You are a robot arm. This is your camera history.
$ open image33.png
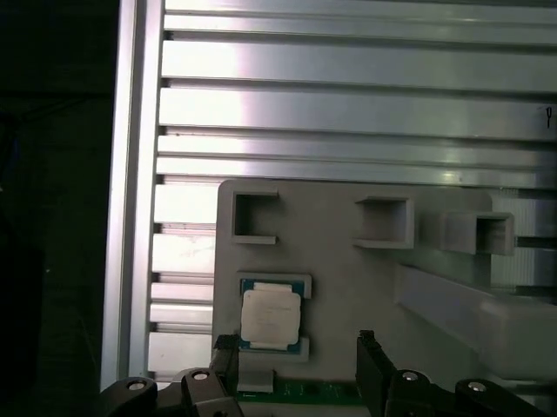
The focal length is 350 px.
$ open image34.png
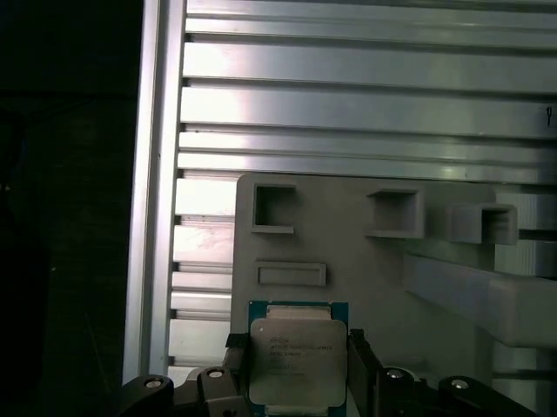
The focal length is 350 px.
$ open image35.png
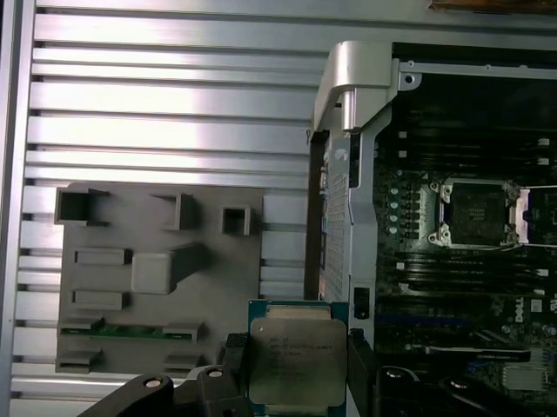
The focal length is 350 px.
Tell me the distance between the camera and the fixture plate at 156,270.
About 24 centimeters.
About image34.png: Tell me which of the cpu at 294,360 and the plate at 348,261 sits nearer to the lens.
It looks like the cpu is nearer.
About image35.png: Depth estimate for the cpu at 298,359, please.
About 15 centimeters from the camera.
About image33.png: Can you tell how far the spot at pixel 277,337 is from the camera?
Around 26 centimeters.
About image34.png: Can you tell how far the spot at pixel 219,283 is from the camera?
It's 29 centimeters away.
